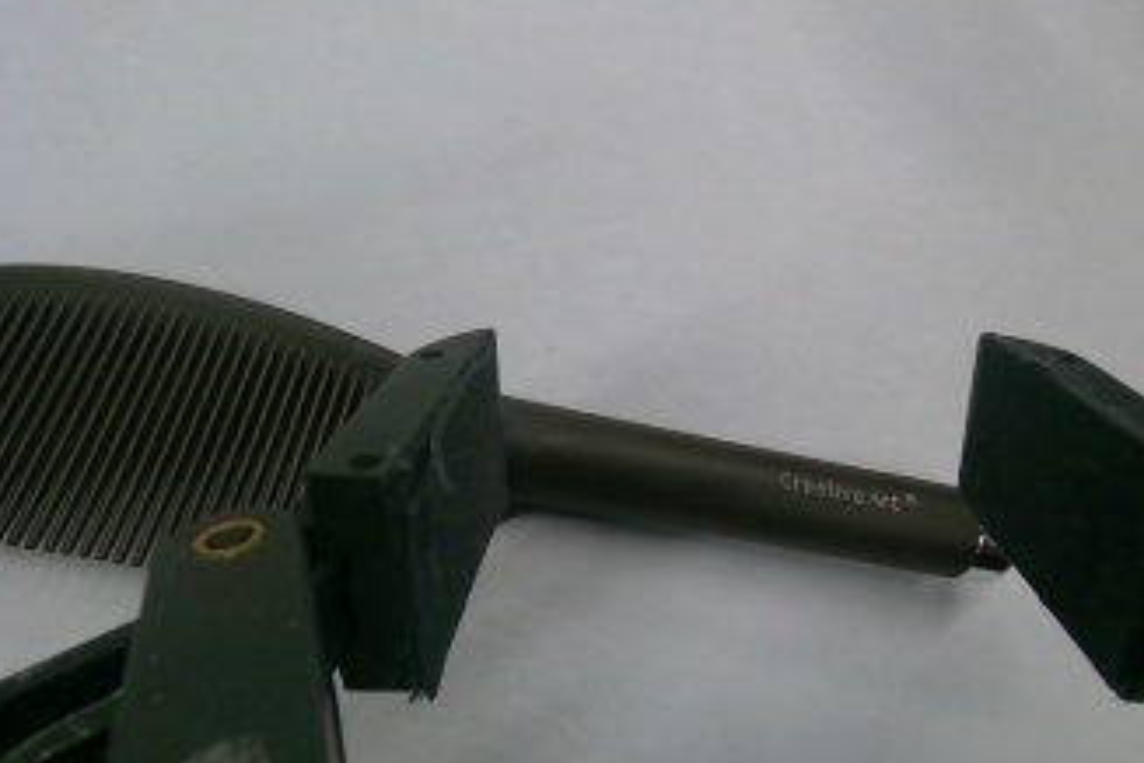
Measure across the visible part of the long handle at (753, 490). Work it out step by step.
Physical span ≈ 1.7 cm
Opposite edges: (745, 535), (762, 450)
Span in the image = √((762 - 745)² + (535 - 450)²) = 87 px
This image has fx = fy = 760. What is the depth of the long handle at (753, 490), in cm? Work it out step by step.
Depth = focal length · physical span / span in the image = 760 · 1.7 / 87 = 14.9 cm
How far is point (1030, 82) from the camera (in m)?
0.269
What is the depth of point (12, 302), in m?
0.134
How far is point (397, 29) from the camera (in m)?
0.198
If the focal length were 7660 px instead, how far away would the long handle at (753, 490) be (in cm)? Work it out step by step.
Depth = focal length · physical span / span in the image = 7660 · 1.7 / 87 = 149.7 cm
